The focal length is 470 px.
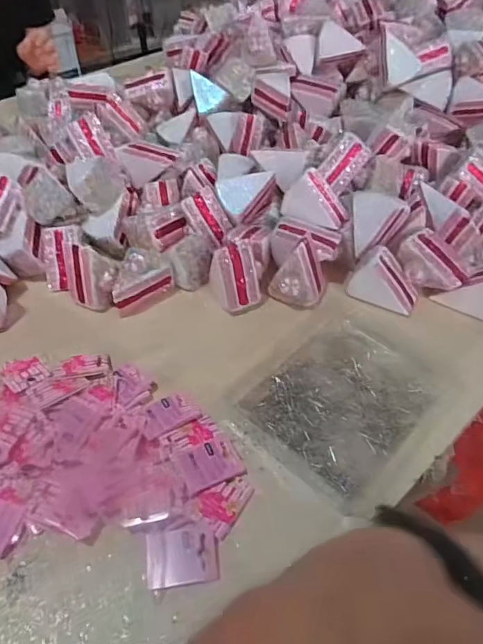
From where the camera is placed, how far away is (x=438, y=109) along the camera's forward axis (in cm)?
85.6

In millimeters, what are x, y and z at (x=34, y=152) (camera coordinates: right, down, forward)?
(-350, -286, 792)

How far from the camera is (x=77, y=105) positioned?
2.983ft

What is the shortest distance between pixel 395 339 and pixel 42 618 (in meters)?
0.477

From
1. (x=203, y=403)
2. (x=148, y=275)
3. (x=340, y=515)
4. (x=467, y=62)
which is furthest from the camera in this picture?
(x=467, y=62)

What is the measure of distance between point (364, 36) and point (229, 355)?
2.405 ft

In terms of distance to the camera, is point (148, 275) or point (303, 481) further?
point (148, 275)

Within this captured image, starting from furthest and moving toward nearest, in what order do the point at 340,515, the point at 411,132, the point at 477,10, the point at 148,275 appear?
the point at 477,10
the point at 411,132
the point at 148,275
the point at 340,515

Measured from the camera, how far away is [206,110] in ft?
2.919

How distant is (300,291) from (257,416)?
18.2cm

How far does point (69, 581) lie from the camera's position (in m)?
0.427

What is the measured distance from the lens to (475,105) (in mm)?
871

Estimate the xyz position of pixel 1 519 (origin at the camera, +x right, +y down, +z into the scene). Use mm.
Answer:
(-228, 188, 447)

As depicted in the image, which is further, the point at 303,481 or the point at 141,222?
the point at 141,222

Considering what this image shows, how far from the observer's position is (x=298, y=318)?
63.0cm

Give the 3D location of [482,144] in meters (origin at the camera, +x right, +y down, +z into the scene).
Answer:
(0.399, -0.293, 0.776)

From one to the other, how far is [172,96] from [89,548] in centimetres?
82.8

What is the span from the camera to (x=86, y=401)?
51.3 cm

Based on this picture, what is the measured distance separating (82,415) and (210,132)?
0.605m

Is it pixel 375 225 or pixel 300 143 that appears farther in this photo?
pixel 300 143

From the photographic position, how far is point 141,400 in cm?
54.0

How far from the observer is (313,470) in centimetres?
48.9

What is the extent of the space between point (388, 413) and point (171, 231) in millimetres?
397
